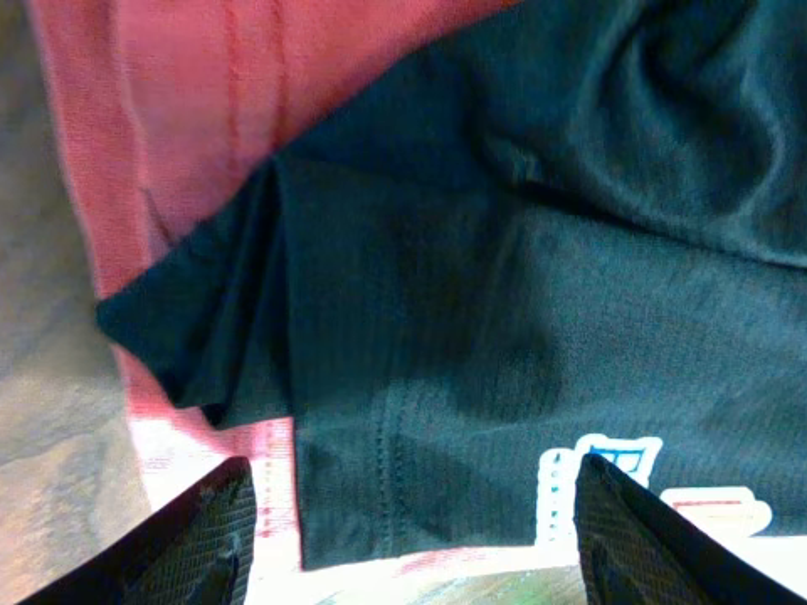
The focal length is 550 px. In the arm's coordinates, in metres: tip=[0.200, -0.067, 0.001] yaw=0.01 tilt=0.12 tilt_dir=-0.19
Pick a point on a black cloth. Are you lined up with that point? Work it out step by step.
Black cloth: pixel (602, 234)
Spot straight below the gripper: (407, 476)
Offset right in the picture ≈ 0.028 m
Offset up in the picture ≈ 0.047 m
Picture right, in the arm's axes = (cos(yaw), sin(yaw)) = (cos(0.01), sin(0.01)) = (1.000, 0.010)
Picture up, in the arm's axes = (-sin(yaw), cos(yaw)) = (-0.010, 1.000)
Move = offset right * picture right + offset up * picture up = 0.028 * (1.000, 0.010) + 0.047 * (-0.010, 1.000) = (0.028, 0.047) m
New position = tip + move = (0.200, -0.067) + (0.028, 0.047) = (0.228, -0.020) m
Distance to move = sqrt(0.028^2 + 0.047^2) = 0.055 m
Lined up (within 0.02 m)? 0.055 >= 0.02, so no
